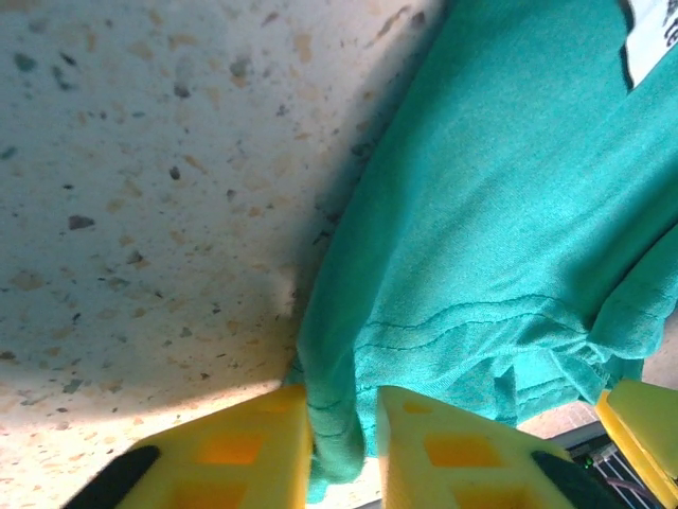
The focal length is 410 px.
From where the picture was taken, the spot at column 233, row 209 is about 62 mm away.
The estimated depth of the spot at column 86, row 442 from the camera is 83 mm.
The spot at column 326, row 335 lies at roughly 78 mm from the camera.
Seen from the camera, the spot at column 569, row 199 lies at a depth of 97 mm.
Of the spot at column 355, row 303 and the spot at column 455, row 372, the camera is closer to the spot at column 355, row 303.
The distance from the spot at column 233, row 209 to the spot at column 455, row 372 is 95 mm.
The spot at column 218, row 376 appears at a camera distance of 88 mm.
